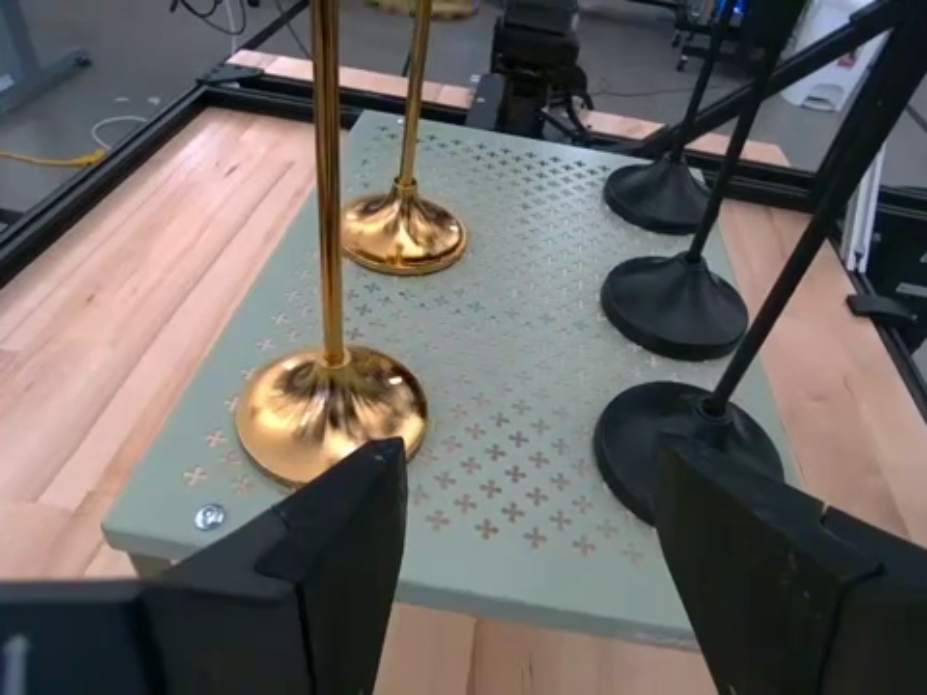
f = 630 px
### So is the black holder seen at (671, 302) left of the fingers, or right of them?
Right.

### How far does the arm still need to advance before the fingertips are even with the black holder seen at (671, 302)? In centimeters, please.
Roughly 18 cm.

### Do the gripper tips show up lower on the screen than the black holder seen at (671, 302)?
Yes.

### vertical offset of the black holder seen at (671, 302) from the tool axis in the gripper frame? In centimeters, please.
Down 2 cm.

